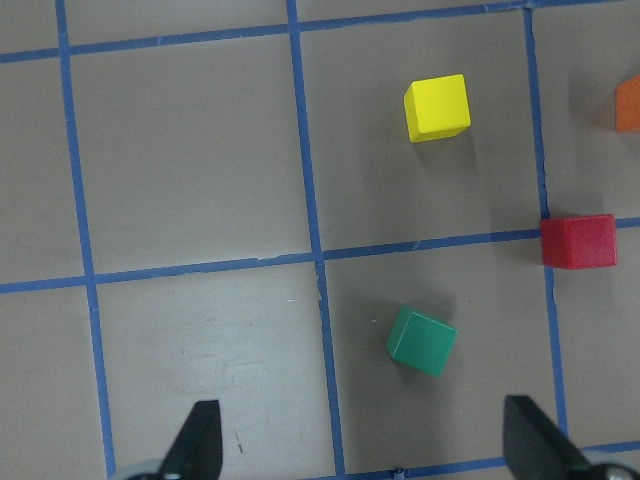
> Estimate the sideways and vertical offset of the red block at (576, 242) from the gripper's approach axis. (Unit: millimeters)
right: 225 mm, then up: 25 mm
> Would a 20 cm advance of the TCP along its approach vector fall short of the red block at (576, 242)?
yes
